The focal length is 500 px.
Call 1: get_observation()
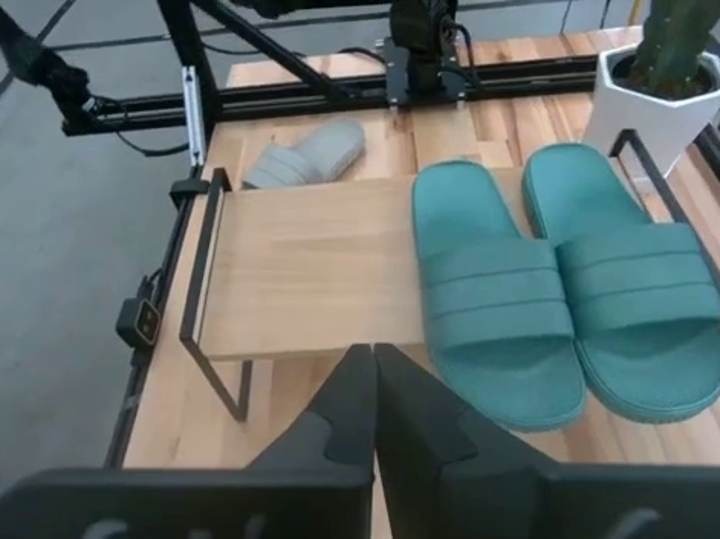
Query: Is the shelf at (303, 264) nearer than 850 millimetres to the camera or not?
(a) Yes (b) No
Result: (a)
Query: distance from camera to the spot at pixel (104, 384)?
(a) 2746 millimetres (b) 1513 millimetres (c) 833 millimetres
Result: (b)
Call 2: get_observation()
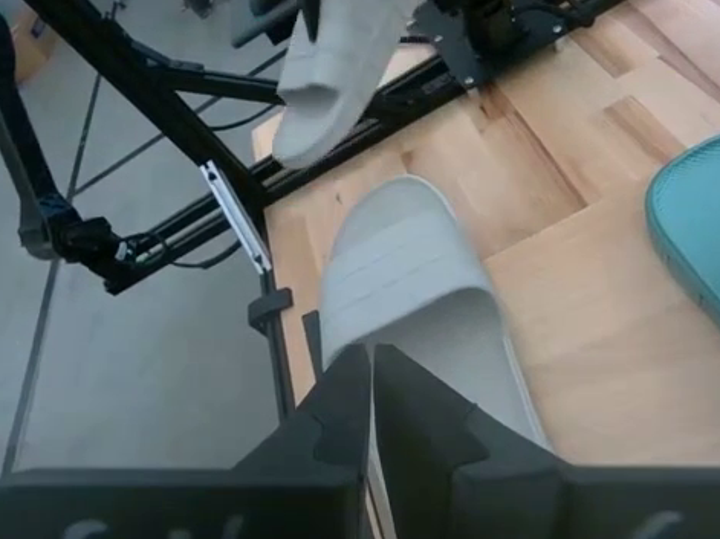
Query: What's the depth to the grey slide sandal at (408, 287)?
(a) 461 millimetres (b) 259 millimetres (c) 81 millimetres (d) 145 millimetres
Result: (b)
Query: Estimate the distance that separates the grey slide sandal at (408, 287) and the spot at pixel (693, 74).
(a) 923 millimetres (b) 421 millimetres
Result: (b)
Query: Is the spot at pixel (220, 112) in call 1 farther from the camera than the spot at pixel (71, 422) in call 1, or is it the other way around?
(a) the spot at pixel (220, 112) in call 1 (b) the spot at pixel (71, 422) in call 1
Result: (b)
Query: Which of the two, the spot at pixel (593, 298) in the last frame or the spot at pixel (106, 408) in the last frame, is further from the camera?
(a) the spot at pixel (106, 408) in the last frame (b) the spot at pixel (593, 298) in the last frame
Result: (a)
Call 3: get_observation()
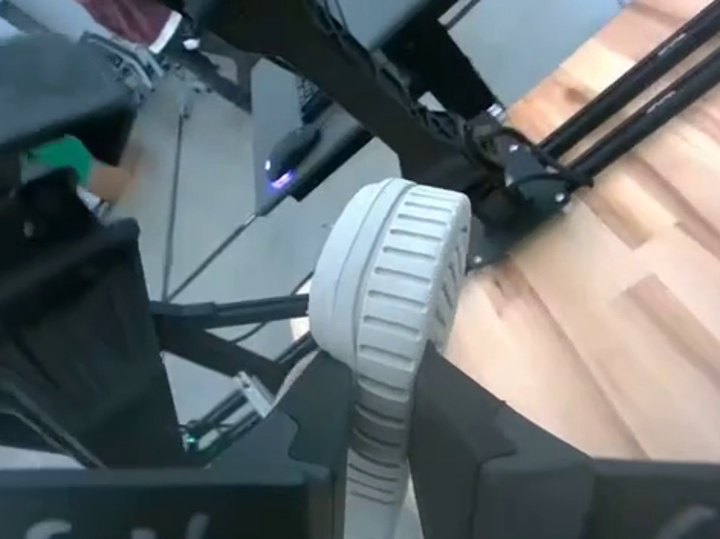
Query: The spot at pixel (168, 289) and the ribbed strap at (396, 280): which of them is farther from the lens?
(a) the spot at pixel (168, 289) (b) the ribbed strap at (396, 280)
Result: (a)
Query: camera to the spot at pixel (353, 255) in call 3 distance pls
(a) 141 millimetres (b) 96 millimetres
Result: (b)
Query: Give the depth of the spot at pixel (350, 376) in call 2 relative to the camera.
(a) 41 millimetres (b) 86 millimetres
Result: (b)
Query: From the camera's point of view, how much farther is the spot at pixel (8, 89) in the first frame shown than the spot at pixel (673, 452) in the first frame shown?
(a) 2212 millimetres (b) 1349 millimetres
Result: (a)
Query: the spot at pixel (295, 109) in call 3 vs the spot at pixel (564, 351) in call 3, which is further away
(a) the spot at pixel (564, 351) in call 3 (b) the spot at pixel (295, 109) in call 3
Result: (b)
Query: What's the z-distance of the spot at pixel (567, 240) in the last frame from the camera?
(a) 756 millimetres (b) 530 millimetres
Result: (b)
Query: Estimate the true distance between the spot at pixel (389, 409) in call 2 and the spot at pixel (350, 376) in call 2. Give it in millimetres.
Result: 9 millimetres.
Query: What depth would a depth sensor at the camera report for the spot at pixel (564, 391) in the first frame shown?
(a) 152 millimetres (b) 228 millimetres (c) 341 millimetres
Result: (c)
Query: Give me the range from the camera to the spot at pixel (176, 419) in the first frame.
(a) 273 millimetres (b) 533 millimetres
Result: (b)
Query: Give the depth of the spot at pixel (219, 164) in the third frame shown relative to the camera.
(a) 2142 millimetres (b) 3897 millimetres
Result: (b)
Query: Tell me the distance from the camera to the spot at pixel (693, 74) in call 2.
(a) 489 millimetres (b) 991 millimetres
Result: (a)
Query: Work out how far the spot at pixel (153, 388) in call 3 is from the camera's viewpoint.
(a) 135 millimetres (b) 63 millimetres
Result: (a)
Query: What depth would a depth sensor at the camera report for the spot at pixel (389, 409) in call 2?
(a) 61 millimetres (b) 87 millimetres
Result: (b)
